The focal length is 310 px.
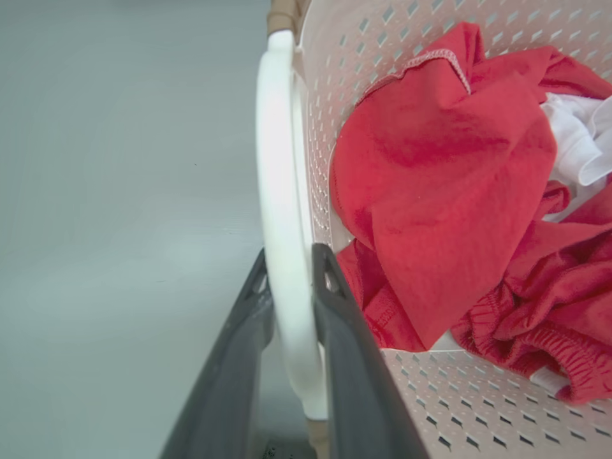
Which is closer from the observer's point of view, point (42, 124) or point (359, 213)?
point (359, 213)

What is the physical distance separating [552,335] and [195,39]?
1.409 feet

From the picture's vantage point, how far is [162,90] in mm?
352

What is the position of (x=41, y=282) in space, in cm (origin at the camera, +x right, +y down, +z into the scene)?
(-28.7, 5.7, 31.7)

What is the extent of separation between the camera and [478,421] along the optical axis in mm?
169

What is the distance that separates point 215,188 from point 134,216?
0.09m

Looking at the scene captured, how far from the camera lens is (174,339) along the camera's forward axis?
12.85 inches

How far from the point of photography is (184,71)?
1.167 ft

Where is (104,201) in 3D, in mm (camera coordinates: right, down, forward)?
(-222, -31, 334)

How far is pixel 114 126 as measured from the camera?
0.34m

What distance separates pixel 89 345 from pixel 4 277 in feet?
0.40

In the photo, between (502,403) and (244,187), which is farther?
(244,187)

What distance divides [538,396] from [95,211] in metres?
0.42

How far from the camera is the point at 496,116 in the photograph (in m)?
0.16

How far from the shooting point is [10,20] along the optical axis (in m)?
0.33

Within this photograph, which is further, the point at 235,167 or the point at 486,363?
the point at 235,167

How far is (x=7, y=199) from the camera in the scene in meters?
0.32

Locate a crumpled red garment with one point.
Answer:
[438, 190]
